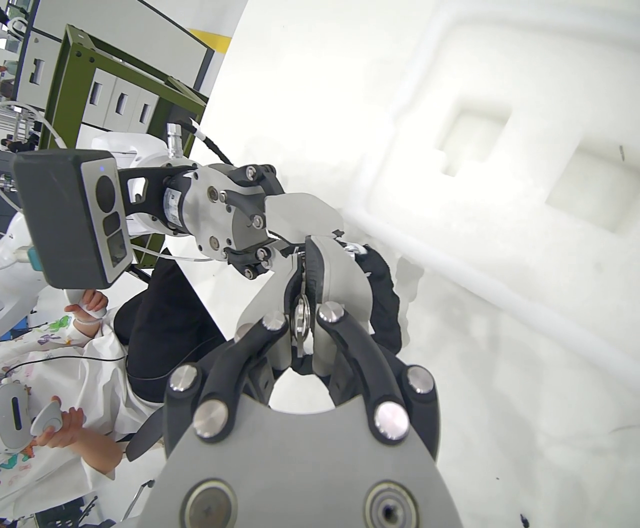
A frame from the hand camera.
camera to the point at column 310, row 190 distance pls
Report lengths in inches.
11.9 inches
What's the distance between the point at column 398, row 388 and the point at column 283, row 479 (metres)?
0.036 metres
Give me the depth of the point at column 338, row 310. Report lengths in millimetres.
88 millimetres
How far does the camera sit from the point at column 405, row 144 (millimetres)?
201 millimetres
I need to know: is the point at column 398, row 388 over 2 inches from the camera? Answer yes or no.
yes
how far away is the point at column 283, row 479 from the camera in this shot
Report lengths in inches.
1.9 inches
